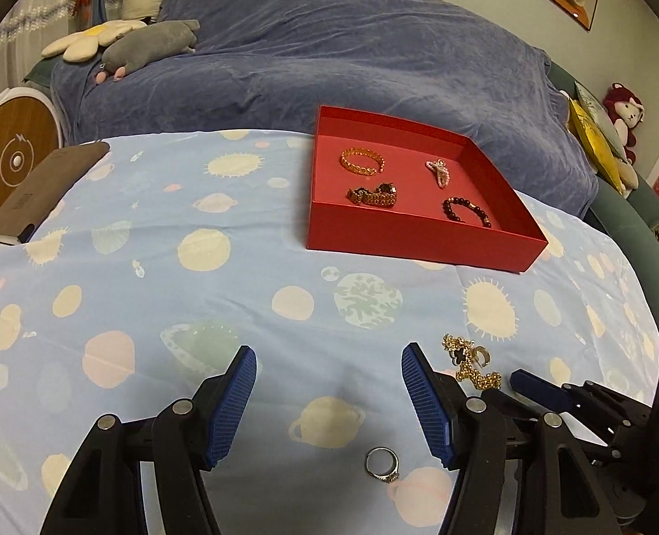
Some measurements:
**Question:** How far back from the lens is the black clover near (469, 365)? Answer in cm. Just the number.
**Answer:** 18.4

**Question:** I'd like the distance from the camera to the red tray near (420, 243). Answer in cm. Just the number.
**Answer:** 22.8

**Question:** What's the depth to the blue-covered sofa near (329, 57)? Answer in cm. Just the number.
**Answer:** 84.2

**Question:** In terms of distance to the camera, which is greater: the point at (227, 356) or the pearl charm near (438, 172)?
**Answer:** pearl charm near (438, 172)

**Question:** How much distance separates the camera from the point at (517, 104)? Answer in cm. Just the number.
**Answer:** 88.6

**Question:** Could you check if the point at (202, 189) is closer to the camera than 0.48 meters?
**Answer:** yes

